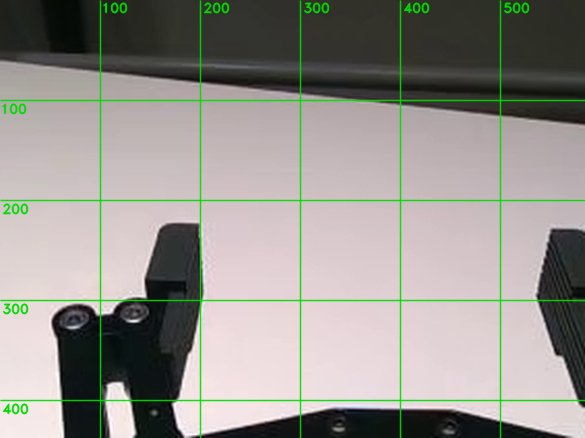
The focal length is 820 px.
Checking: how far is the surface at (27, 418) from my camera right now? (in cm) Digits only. 28.5
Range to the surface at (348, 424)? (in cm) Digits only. 11.9
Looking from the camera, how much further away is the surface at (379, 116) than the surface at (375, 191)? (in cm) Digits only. 6.0
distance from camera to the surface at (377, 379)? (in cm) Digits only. 29.6
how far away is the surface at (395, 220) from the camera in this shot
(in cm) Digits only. 37.2
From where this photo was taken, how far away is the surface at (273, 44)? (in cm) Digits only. 96.3
